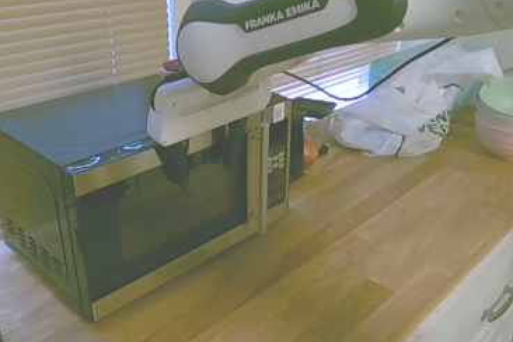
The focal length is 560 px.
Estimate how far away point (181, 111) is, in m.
0.719
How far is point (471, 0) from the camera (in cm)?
42.2
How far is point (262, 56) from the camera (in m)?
0.521
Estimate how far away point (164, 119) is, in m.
0.705
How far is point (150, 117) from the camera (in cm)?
72.5
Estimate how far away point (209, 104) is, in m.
0.748
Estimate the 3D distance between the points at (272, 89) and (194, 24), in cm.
27.1
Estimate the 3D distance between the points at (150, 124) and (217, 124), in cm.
10.0
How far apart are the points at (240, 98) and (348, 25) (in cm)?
33.1
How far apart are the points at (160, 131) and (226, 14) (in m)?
0.224
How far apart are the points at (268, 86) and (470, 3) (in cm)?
39.7
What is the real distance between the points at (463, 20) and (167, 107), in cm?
36.8
